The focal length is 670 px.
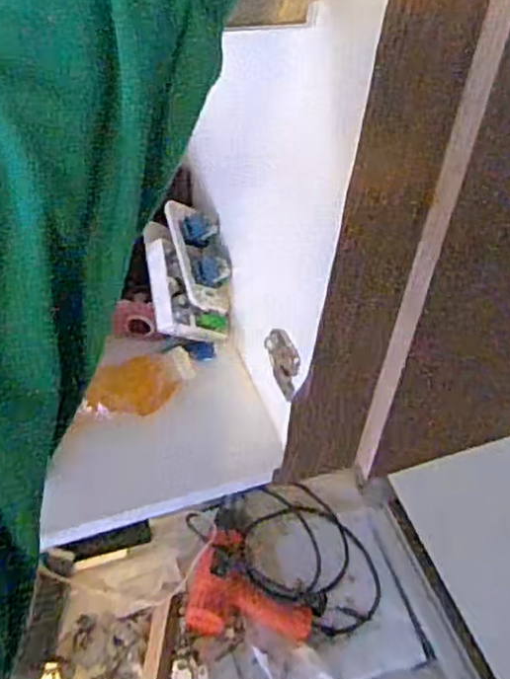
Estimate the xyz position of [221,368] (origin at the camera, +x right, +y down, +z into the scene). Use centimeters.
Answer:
(-3.2, 2.4, 67.5)

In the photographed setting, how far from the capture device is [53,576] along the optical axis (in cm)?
108.0

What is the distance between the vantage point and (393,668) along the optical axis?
3.680 ft

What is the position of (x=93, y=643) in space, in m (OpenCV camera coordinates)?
(-0.240, 0.438, 1.105)

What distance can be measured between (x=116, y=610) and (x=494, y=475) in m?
0.63

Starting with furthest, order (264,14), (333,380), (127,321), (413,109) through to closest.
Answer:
(127,321)
(333,380)
(413,109)
(264,14)

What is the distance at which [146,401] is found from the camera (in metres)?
0.60

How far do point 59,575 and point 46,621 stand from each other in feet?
0.21

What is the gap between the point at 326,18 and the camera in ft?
1.25

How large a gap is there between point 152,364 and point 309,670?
2.302 feet

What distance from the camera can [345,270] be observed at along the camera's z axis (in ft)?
1.46

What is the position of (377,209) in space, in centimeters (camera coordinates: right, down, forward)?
(7.7, -8.3, 41.7)

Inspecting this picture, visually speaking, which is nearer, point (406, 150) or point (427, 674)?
point (406, 150)

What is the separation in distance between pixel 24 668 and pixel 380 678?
0.52 metres

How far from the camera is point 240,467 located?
68.4cm

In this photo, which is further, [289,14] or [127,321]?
[127,321]

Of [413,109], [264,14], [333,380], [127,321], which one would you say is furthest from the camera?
[127,321]

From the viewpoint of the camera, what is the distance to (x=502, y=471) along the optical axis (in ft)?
3.77

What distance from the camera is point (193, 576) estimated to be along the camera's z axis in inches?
45.87

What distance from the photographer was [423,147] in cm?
39.6

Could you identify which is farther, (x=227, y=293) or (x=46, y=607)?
(x=46, y=607)

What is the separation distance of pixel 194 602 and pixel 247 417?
0.57 meters

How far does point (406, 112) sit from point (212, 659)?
960 millimetres
